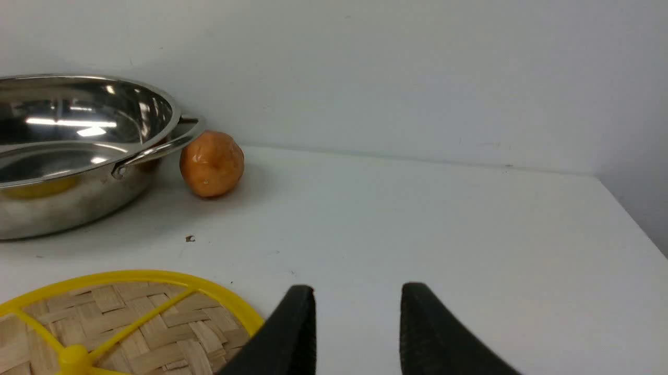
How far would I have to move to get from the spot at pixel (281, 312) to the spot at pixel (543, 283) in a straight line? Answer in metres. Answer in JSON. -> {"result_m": 0.361}
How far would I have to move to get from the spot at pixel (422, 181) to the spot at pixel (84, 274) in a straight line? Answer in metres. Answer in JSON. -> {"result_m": 0.358}
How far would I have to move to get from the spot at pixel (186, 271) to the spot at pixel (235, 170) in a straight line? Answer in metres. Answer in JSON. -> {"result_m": 0.132}
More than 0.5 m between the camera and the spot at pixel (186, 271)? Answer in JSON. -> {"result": false}
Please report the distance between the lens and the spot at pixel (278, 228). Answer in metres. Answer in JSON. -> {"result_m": 0.455}
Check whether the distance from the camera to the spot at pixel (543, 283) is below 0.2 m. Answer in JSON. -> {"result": false}
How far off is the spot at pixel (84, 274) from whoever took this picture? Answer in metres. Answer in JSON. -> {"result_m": 0.381}
